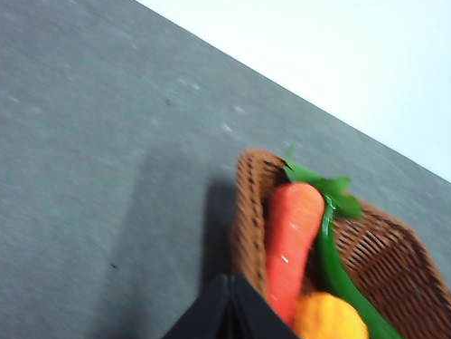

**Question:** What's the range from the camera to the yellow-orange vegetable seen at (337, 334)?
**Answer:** ~0.226 meters

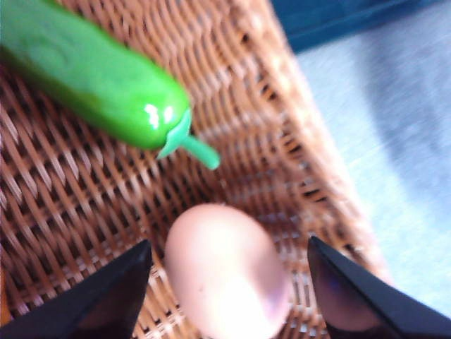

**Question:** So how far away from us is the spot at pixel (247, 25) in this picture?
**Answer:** ~0.111 meters

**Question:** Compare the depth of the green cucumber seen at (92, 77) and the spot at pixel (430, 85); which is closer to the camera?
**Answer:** the green cucumber seen at (92, 77)

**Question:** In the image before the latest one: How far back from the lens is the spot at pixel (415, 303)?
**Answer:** ~0.331 meters

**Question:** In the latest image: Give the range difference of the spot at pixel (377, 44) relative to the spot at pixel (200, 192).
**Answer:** ~0.069 meters

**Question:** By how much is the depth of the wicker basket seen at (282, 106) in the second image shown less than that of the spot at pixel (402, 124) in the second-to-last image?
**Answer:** 0.690 meters

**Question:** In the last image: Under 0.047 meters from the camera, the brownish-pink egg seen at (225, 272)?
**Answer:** nope

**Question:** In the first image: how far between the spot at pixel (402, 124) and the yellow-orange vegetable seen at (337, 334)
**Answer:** ~0.671 meters

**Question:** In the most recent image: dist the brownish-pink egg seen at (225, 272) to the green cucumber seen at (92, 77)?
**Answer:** ~0.080 meters

